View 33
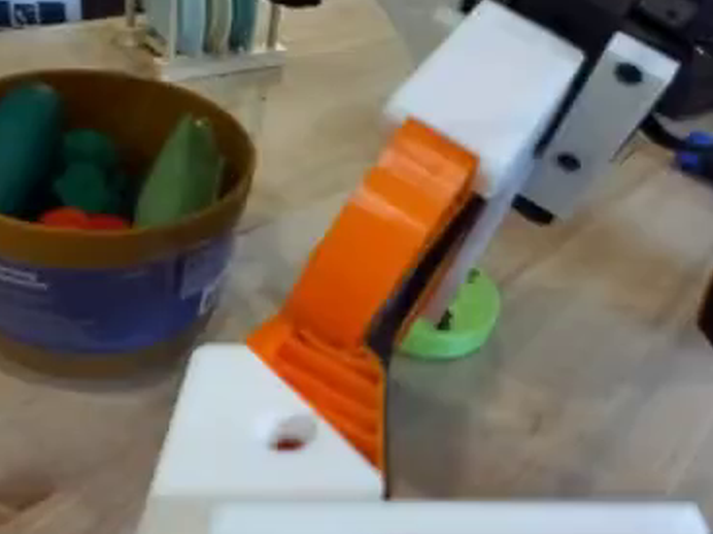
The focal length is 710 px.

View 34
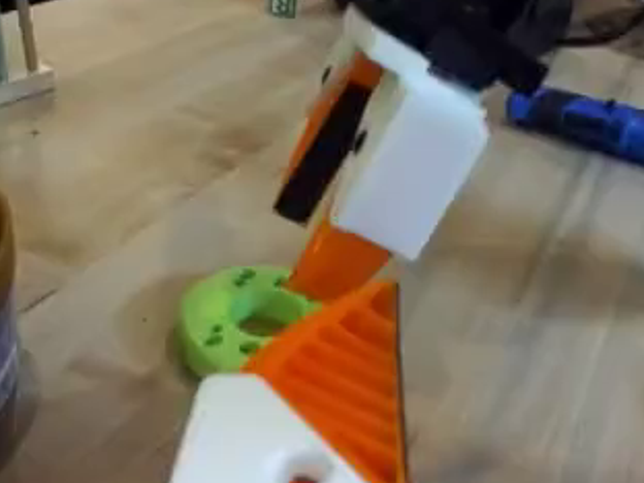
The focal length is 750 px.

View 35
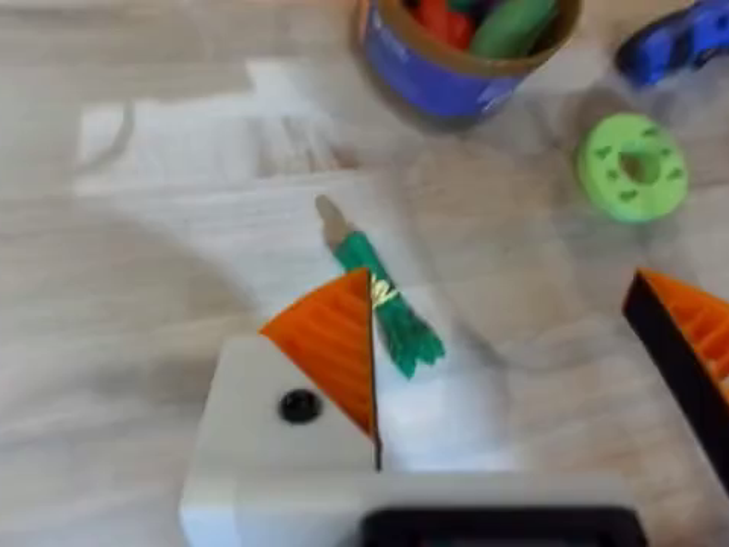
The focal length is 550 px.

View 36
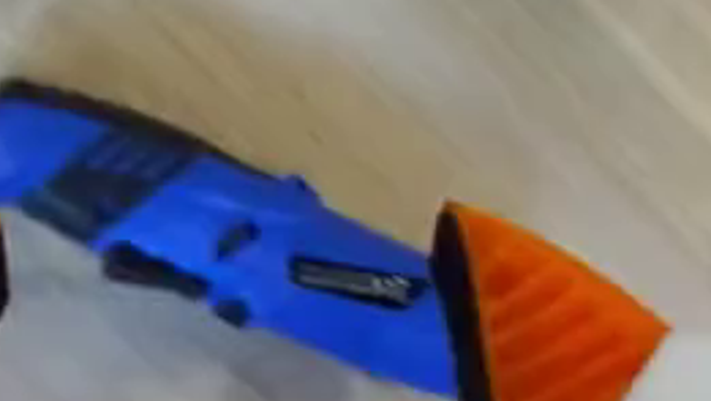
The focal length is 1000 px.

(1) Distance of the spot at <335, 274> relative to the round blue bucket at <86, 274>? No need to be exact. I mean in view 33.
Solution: Around 7 in, point to point.
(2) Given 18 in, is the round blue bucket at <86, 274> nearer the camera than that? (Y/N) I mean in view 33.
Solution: Y
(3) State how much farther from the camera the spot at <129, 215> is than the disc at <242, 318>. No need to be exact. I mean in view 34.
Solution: About 3 in further away.
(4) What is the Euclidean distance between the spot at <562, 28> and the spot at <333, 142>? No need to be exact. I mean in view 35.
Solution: ~7 in
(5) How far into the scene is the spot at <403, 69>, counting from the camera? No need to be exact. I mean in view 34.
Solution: 10 in from the camera.
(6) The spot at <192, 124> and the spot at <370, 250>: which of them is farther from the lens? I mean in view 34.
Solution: It would be the spot at <192, 124>.
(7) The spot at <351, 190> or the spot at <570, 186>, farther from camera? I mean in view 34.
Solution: I'd go with the spot at <570, 186>.
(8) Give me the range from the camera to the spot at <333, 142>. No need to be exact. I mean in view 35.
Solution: I'd say 16 in.
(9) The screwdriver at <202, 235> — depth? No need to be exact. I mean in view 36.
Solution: I'd say 12 in.
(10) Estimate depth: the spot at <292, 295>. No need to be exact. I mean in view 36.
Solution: Looks like 13 in.
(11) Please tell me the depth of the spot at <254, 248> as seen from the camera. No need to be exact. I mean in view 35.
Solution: Somewhere near 14 in.
